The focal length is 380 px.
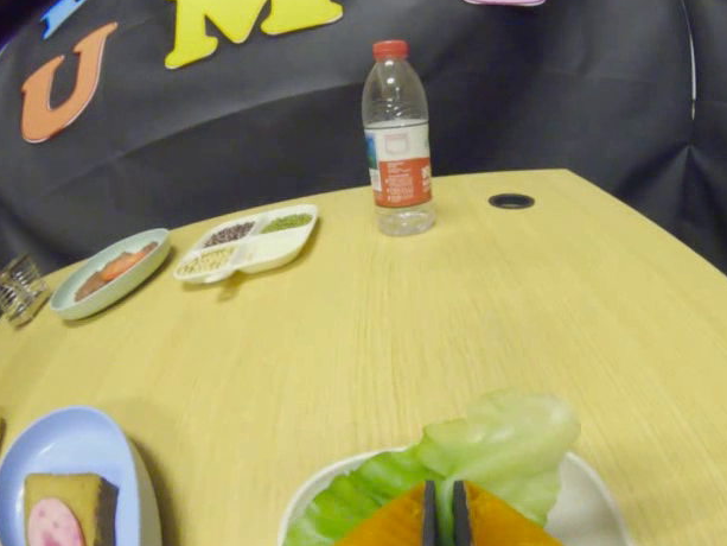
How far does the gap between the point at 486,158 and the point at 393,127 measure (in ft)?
1.37

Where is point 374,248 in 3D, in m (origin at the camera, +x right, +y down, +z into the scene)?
(0.010, -0.029, 0.395)

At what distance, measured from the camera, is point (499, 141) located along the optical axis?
0.67 meters

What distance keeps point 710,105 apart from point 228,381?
90.2 cm

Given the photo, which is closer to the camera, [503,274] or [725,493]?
[725,493]

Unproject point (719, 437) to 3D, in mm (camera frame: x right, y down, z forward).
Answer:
(185, 96, 117)

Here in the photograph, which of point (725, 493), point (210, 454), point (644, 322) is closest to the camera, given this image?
point (725, 493)

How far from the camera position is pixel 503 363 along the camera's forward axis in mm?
215

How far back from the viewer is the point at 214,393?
0.24 metres

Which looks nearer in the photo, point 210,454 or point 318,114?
point 210,454

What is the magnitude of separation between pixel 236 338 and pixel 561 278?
10.79 inches

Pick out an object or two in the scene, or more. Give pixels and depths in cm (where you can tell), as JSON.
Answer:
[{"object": "divided tray", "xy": [247, 243], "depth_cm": 43.1}, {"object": "small dish", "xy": [110, 272]}, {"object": "pink ham round", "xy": [56, 543]}, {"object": "water bottle", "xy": [397, 141]}, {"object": "blue plate", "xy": [75, 450]}, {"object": "white plate", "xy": [593, 524], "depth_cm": 10.3}]

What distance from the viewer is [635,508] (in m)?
0.10

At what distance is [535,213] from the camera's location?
1.358ft

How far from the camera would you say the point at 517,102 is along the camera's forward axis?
2.064ft

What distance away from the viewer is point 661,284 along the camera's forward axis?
25.2 centimetres

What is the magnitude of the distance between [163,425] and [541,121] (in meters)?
0.79

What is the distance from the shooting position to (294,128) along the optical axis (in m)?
0.66
